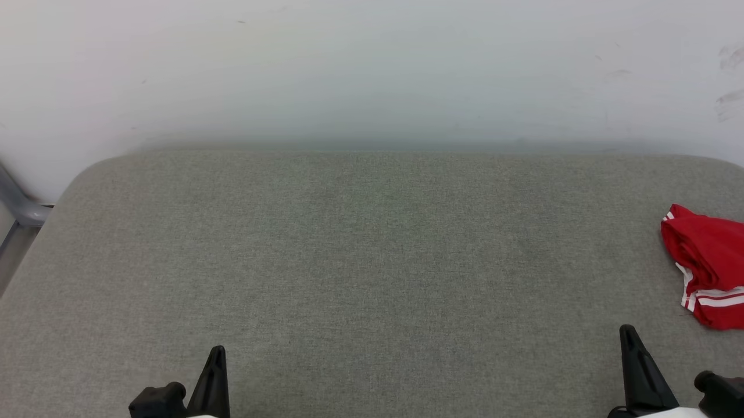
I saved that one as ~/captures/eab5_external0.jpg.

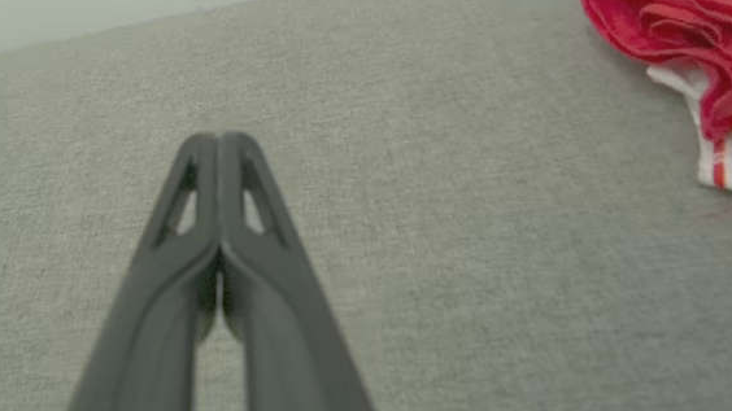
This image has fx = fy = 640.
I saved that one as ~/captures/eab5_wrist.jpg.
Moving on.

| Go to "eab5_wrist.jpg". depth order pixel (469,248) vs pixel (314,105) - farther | pixel (314,105) |
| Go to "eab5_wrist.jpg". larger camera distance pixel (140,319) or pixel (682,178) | pixel (682,178) |
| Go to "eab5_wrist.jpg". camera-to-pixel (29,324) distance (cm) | 23.0 |
